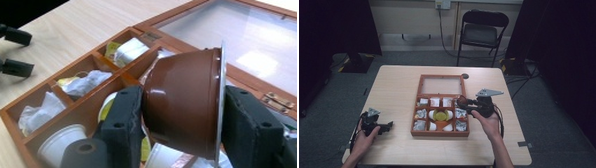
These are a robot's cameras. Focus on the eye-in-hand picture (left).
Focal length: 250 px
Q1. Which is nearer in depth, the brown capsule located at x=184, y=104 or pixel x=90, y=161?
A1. That would be pixel x=90, y=161.

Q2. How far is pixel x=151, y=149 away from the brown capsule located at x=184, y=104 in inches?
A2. Close to 5.9 in.

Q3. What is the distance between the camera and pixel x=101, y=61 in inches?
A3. Its depth is about 12.2 in.

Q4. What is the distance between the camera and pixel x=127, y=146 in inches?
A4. About 2.9 in from the camera.

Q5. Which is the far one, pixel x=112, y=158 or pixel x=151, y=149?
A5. Pixel x=151, y=149 is further.

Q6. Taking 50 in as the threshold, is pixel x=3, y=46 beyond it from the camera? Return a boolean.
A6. false

